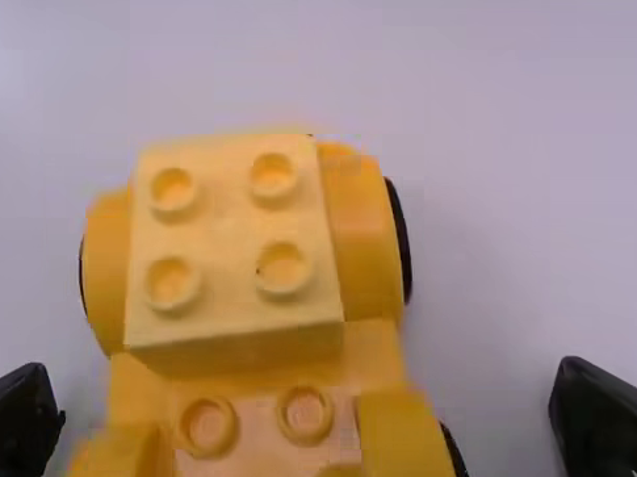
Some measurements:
<question>Before grasping the block at pixel (233,289), what lateral and vertical alignment move is needed?
[A] left by 10 millimetres and up by 29 millimetres [B] left by 10 millimetres and down by 29 millimetres</question>
<answer>[A]</answer>
<question>What's the depth to the block at pixel (233,289)?
[A] 39 millimetres [B] 75 millimetres</question>
<answer>[B]</answer>
